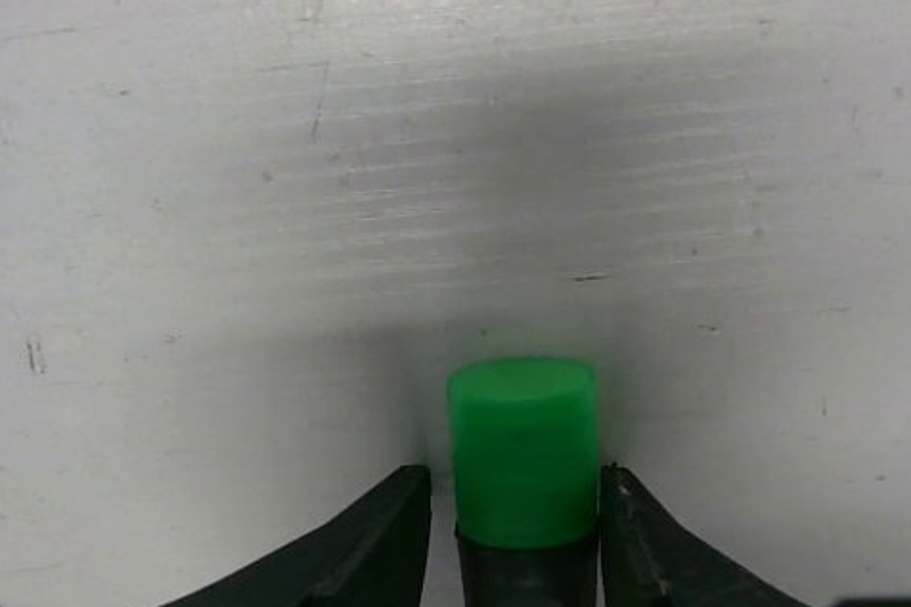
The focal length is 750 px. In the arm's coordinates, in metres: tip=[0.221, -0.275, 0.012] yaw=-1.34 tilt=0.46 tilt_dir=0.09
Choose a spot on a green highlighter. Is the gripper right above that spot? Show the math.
Green highlighter: at (525, 562)
Where the gripper would land: (511, 480)
Gap right in the picture ≈ 0.002 m
Gap up in the picture ≈ -0.010 m
Picture right, in the arm's axes = (cos(yaw), sin(yaw)) = (cos(-1.34), sin(-1.34)) = (0.229, -0.973)
Picture up, in the arm's axes = (-sin(yaw), cos(yaw)) = (0.973, 0.229)
Move = gap right × picture right + gap up × picture up = 0.002 × (0.229, -0.973) + (-0.010) × (0.973, 0.229) = (-0.009, -0.004) m
Goal = tip + move = (0.221, -0.275) + (-0.009, -0.004) = (0.212, -0.279) m
Length of the move = √((-0.009)² + (-0.004)²) = 0.010 m
Lined up (within 0.02 m)? 0.010 < 0.02, so yes
